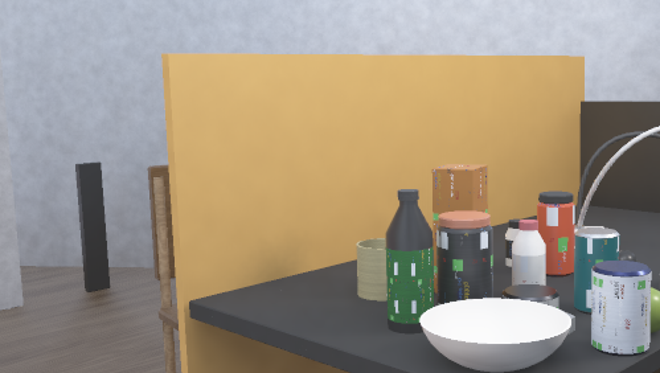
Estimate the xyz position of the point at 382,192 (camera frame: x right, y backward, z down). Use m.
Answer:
(0.108, -1.639, 0.012)

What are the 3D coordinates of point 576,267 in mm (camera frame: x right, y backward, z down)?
(370, -1184, 123)

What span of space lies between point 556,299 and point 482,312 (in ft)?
0.487

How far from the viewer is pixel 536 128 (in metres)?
1.986

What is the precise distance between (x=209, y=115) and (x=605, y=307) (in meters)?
0.708

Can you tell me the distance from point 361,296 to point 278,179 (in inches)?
10.92

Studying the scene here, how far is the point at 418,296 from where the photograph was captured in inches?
44.14

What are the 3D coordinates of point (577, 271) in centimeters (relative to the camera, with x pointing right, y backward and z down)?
(37.1, -118.0, 12.8)

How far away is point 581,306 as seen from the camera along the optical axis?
1.178 m

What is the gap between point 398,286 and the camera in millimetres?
1124

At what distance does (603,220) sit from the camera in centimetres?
191.4

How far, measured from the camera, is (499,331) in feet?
3.501

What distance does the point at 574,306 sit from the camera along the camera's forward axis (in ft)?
3.926

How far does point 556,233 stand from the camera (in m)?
1.382

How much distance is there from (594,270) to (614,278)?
0.033 meters

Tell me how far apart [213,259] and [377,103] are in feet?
1.537

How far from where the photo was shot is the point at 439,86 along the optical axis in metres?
1.730
